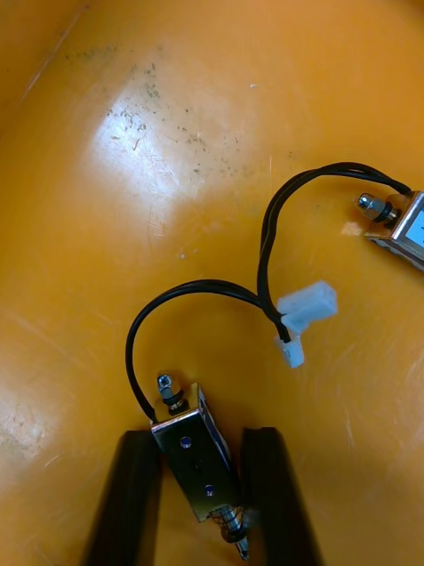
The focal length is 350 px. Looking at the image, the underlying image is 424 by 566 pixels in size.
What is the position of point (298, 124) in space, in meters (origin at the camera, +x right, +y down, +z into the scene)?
(0.024, -0.044, 0.095)

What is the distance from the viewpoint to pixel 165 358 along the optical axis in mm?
102

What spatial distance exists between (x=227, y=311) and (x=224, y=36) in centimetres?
7.5

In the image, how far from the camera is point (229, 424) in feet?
0.345

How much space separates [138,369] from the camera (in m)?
0.102

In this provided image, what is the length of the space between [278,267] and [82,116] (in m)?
0.068

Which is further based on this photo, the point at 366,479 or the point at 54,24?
the point at 366,479

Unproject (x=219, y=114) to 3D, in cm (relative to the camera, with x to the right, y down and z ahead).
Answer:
(0.2, -4.6, 9.4)

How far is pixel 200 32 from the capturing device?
0.091 metres

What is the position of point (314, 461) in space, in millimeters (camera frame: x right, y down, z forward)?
(31, 54, 108)

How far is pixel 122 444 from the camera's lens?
3.81 inches

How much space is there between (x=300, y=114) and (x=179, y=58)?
3.6 cm

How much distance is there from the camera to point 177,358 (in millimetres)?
102

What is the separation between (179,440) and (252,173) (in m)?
0.075

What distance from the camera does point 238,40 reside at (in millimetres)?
92

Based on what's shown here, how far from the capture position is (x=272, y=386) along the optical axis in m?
0.104

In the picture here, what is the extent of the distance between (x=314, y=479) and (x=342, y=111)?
0.108 metres

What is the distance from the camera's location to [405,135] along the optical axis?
9.7 cm
